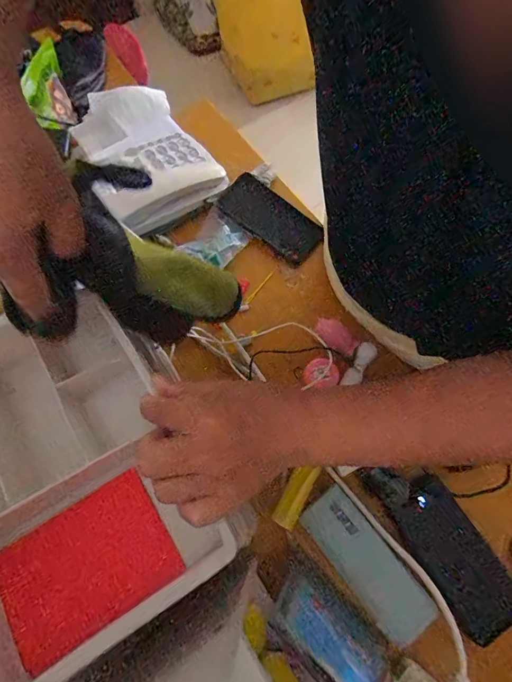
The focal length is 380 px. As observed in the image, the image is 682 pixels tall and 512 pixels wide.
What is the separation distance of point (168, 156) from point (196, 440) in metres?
0.547

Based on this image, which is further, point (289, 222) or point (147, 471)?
point (289, 222)

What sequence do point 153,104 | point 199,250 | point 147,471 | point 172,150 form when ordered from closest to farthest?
point 147,471, point 199,250, point 172,150, point 153,104

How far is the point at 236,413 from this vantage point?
10.05 inches

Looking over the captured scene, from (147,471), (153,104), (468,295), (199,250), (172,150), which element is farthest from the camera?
(153,104)

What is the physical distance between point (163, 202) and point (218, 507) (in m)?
0.466

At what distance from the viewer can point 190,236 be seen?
0.615 m

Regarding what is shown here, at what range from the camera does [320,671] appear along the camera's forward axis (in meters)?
0.389

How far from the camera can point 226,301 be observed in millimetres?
377

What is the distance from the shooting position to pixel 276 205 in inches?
23.80

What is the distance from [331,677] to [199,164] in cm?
69.4

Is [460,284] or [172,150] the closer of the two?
[460,284]

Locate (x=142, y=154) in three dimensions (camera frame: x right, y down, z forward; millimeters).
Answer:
(-186, -305, 619)

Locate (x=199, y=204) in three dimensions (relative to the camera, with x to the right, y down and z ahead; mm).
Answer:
(-90, -218, 604)

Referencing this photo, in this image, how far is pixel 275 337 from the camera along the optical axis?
533 millimetres

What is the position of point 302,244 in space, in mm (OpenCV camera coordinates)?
(72, -150, 589)

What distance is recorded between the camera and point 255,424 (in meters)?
0.253

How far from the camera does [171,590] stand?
0.728 feet

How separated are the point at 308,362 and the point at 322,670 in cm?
32.8

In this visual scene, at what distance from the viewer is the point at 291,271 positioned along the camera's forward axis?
58.1 centimetres

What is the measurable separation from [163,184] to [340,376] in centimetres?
38.2

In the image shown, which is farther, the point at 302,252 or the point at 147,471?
the point at 302,252

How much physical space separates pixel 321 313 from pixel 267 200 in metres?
0.208
